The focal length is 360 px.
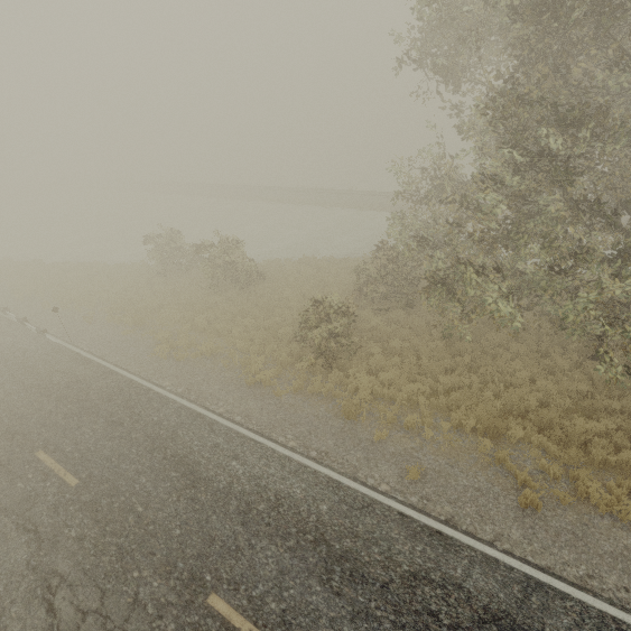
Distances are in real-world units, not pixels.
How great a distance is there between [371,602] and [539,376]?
9.22m

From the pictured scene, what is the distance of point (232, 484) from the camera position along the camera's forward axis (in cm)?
941

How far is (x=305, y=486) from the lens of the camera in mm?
9191

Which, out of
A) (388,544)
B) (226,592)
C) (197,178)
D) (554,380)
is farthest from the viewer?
(197,178)

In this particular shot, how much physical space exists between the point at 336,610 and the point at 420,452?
14.7ft

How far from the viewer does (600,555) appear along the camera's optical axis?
7.36m

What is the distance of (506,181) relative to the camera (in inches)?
362

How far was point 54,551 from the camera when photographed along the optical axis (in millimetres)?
8303

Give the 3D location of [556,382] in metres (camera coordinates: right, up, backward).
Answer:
(7.78, -2.17, -11.33)

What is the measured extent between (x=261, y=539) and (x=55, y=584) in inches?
170

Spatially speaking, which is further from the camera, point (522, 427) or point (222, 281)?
point (222, 281)

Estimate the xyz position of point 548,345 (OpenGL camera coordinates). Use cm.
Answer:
(897, -116, -1352)

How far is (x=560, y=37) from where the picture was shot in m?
7.67

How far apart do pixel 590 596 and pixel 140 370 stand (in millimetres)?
14959

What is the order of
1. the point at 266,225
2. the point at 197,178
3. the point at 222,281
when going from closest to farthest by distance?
the point at 222,281
the point at 266,225
the point at 197,178

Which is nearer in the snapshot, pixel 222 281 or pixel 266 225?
pixel 222 281

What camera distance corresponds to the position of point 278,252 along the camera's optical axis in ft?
88.8

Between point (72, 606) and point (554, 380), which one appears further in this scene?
point (554, 380)

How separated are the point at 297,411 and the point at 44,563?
6950 mm

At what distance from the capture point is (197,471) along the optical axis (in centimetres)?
987

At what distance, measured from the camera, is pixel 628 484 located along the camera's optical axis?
332 inches
